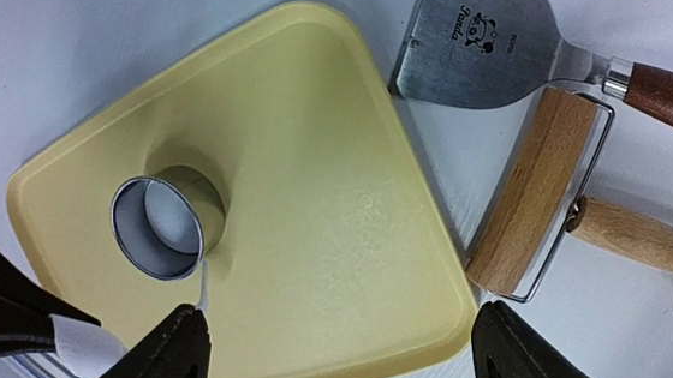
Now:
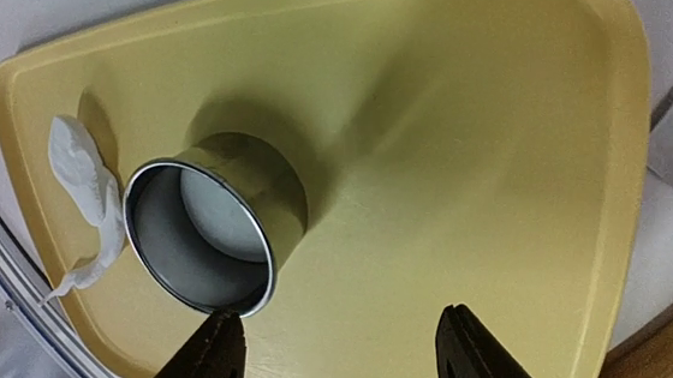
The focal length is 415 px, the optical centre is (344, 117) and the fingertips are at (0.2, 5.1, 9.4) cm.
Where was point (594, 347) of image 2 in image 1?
[439, 231]
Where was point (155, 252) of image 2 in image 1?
[130, 245]
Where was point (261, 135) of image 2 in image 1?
[184, 162]
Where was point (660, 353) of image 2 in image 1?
[492, 219]
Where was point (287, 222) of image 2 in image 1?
[210, 210]
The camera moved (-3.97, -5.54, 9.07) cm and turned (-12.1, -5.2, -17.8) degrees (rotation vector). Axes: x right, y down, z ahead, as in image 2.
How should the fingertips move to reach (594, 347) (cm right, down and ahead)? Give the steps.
Match in image 1: (439, 231)
Lens distortion: too large to triangulate
Depth by eye ≈ 12.2 cm
Right of the camera ≈ 9.6 cm
Down from the camera ≈ 8.8 cm
Offset = (right, down, depth) - fingertips = (9.6, 8.8, 12.2) - (0.2, 5.1, 9.4) = (9.4, 3.7, 2.8) cm
Between the fingers? no
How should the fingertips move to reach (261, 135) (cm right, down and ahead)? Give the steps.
Match in image 1: (184, 162)
Lens distortion: small
Corrected for the turn = (184, 162) rotated by (12.1, 5.2, 17.8) degrees = (231, 31)
Disparity in y = 31 - 135 = -104 px
Pixels from centre = 31 - 117 = -86 px
Depth = (focal length · move down - pixels from centre · move ahead) / disparity = (415 · (-5.54) - (-86) · 9.07) / (-104) = (-2299.1 - (-780.02)) / (-104) = -1519.08 / (-104) = 14.6 cm
Right of the camera = (x - centre x) · depth / focal length = (261 - 344) · 14.6 / 415 = -2.9 cm
Down from the camera = (y - centre y) · depth / focal length = (135 - 117) · 14.6 / 415 = 0.6 cm
Offset = (right, down, depth) - fingertips = (-2.9, 0.6, 14.6) - (0.2, 5.1, 9.4) = (-3.1, -4.5, 5.2) cm
Between the fingers? no
